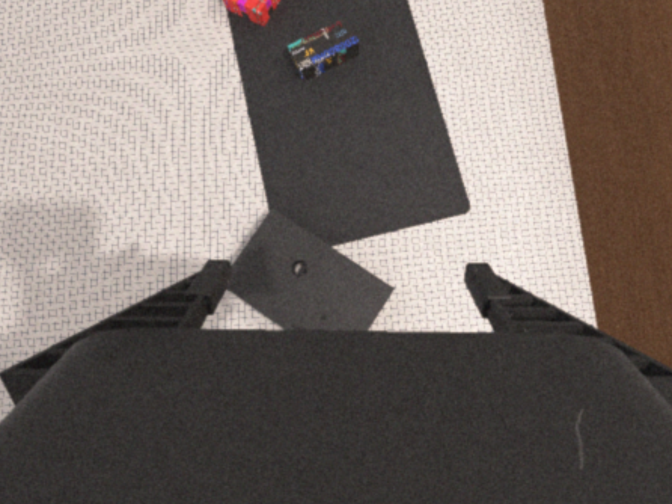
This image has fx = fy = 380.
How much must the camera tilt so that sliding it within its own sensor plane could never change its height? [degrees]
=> 7 deg
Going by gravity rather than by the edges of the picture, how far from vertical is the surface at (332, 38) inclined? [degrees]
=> 90 deg
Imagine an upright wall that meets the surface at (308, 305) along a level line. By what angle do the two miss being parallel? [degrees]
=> 90 deg
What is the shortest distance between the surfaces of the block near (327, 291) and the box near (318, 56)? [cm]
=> 17.5 cm
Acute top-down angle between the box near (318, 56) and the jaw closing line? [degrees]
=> 28 deg
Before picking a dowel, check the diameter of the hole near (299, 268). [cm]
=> 1.9 cm
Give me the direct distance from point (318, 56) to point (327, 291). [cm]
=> 28.6 cm
